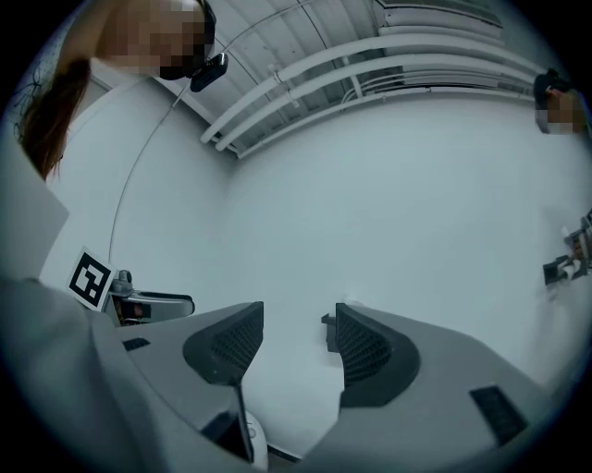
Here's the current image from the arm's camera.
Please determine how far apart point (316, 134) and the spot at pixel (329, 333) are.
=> 1322 mm
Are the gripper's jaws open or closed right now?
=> They're open.
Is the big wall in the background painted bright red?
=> No, it's pale.
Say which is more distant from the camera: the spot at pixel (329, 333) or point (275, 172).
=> point (275, 172)
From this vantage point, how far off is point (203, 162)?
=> 1180 mm
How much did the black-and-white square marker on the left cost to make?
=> The photo can't show what the marker cost.
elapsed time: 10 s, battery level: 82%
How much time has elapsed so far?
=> 10 s
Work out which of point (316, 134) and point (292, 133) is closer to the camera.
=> point (316, 134)
